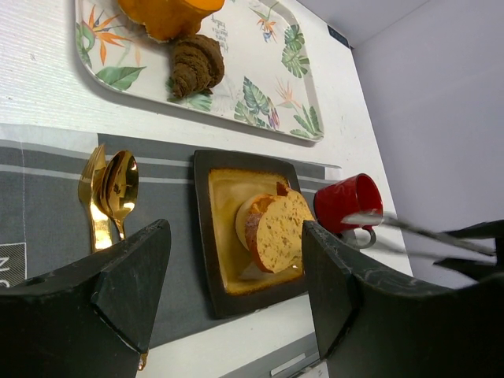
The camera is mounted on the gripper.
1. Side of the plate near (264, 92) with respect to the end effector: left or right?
right
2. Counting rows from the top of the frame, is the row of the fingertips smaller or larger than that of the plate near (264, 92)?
larger
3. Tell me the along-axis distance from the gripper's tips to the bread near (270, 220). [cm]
12 cm
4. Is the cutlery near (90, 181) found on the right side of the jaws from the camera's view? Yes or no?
no
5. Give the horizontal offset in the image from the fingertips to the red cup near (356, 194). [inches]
7 in to the right
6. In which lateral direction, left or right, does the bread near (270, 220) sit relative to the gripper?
right
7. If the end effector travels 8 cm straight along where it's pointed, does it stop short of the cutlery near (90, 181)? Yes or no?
yes
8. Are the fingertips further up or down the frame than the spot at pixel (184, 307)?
up
